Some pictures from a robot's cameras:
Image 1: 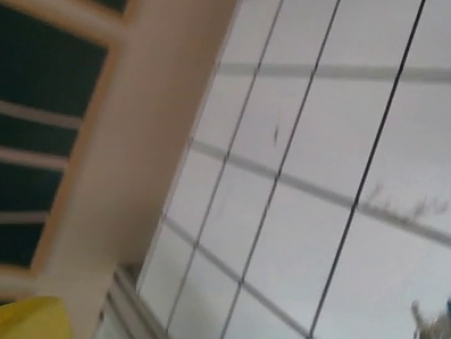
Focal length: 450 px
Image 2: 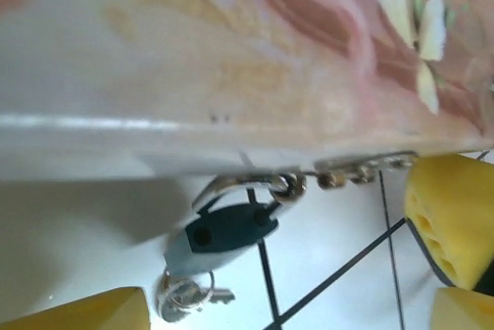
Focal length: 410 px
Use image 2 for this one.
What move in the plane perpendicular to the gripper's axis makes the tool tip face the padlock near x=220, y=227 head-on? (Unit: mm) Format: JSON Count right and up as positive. {"right_mm": -19, "up_mm": 8}
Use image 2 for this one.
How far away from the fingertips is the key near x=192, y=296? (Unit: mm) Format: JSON {"answer_mm": 51}
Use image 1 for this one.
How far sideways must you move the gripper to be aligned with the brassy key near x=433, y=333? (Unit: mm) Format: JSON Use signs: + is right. {"right_mm": 85}
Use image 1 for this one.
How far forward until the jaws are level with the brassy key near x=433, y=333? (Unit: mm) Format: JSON {"answer_mm": 111}
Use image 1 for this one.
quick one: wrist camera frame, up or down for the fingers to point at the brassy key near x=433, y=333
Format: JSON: {"answer": "down"}
